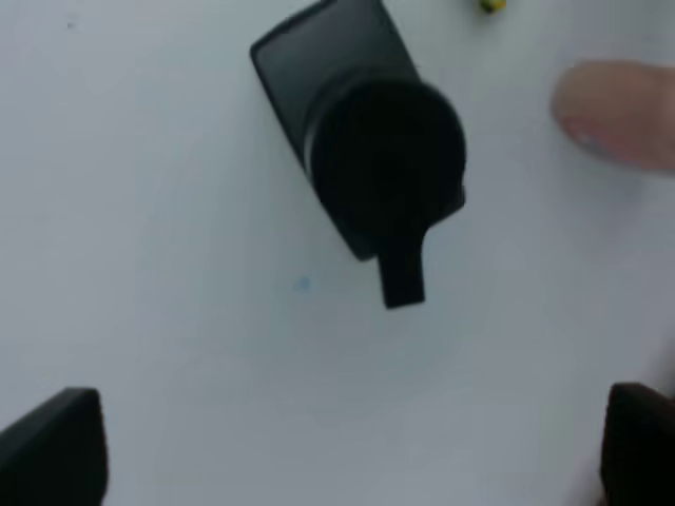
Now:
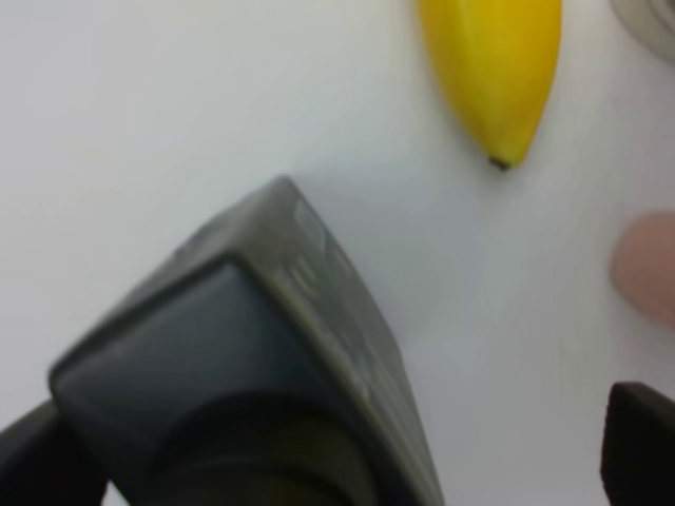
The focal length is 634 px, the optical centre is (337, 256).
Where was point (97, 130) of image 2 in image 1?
out of view
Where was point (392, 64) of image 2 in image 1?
out of view
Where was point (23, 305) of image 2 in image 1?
[119, 96]
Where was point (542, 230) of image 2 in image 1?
[506, 67]
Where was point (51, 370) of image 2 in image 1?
[250, 49]
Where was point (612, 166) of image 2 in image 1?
[557, 21]
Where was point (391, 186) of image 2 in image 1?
[402, 23]
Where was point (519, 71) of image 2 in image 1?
out of view
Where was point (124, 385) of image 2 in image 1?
[294, 59]
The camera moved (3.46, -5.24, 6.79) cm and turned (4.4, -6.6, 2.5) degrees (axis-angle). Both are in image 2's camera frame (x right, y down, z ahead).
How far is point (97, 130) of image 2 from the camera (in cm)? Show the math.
In image 1: out of view, so can't triangulate
Estimated depth ≈ 17.4 cm
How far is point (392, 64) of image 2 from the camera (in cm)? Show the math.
In image 1: out of view, so can't triangulate
Estimated depth ≈ 17.3 cm
